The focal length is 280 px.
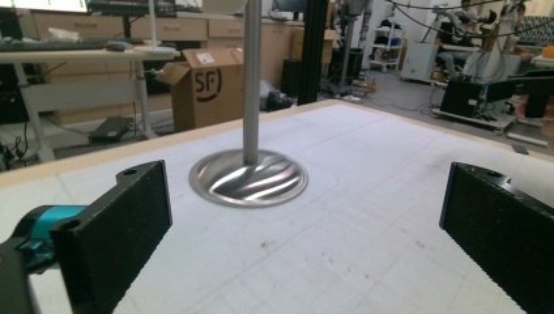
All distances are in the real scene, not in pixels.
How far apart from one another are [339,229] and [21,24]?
7.448ft

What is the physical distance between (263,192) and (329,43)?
10.905ft

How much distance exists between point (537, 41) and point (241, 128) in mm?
4156

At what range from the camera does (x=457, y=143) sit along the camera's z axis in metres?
0.524

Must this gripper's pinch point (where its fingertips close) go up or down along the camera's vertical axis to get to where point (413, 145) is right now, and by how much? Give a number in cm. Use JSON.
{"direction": "up", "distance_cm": 2.7}

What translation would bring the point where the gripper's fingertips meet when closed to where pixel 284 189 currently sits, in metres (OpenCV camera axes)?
(-0.001, 0.030, 0.221)

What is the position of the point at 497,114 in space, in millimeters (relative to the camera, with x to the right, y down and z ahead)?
(2347, -454, 3001)

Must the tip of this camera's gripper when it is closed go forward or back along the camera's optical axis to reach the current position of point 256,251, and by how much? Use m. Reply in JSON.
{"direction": "forward", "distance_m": 0.131}

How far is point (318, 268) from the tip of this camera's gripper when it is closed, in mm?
147

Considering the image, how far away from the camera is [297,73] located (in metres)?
3.333

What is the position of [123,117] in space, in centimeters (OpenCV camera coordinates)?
(-126.2, -32.8, 231.8)

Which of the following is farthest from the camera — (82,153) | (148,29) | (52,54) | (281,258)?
(148,29)

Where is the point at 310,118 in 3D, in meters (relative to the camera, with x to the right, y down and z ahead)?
(0.070, -0.082, 0.603)

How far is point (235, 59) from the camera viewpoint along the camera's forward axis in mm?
2035

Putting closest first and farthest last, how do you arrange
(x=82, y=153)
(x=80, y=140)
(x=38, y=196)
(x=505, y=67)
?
(x=38, y=196) < (x=82, y=153) < (x=80, y=140) < (x=505, y=67)

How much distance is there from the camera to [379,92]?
13.442 feet

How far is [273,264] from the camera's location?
23.3 centimetres

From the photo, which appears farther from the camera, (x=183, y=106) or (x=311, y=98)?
(x=183, y=106)

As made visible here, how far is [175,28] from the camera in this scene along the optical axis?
252.5cm

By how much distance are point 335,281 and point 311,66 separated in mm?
1446

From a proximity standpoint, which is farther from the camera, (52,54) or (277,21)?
(277,21)

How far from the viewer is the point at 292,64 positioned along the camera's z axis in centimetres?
329.5

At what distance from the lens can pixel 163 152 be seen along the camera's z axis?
408mm

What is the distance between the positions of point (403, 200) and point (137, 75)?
1.888 meters

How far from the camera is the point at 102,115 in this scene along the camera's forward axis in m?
2.352

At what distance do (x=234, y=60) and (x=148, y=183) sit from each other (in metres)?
2.077

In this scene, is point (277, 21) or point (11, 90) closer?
point (11, 90)
